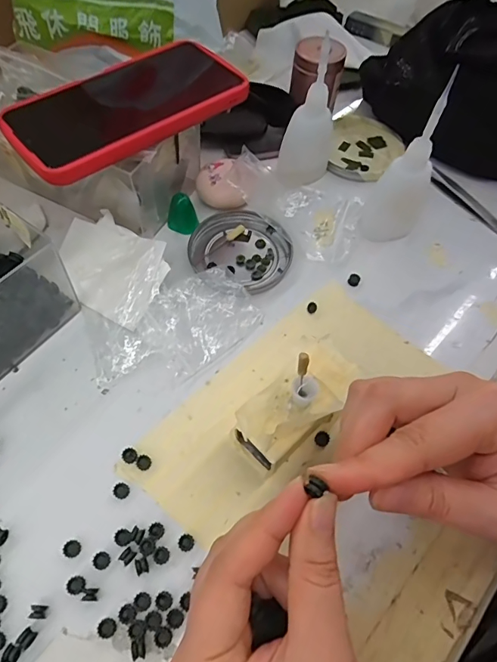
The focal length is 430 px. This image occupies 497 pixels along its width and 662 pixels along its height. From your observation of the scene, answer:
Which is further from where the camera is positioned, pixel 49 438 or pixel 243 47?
pixel 243 47

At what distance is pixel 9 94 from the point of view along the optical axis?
348 mm

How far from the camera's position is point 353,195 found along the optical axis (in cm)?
38.0

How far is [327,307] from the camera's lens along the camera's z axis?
321 millimetres

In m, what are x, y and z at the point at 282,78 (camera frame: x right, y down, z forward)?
(0.036, -0.271, 0.473)

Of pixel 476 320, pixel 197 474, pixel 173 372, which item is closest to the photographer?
pixel 197 474

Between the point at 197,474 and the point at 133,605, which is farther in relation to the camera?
the point at 197,474

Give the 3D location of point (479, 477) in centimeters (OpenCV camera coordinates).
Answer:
(9.9, 6.3, 18.9)

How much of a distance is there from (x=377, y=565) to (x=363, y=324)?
0.155 m

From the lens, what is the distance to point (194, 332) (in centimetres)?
29.8

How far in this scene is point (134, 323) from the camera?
0.290 metres

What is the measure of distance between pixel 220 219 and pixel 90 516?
23.9cm

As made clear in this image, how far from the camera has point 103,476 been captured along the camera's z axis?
25.5 centimetres

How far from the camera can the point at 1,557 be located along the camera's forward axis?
229mm

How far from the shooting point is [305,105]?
0.343 m

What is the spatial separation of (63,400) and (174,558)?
0.121m

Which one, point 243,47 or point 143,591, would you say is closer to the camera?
point 143,591

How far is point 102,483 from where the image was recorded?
25.2 cm

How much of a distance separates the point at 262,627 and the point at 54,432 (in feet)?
0.551

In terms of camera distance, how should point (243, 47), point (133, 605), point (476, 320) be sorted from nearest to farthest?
1. point (133, 605)
2. point (476, 320)
3. point (243, 47)

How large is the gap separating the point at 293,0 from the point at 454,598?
600 mm

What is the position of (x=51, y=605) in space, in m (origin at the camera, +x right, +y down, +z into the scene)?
(-0.103, 0.143, 0.220)

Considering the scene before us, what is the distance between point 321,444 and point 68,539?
15.6 cm
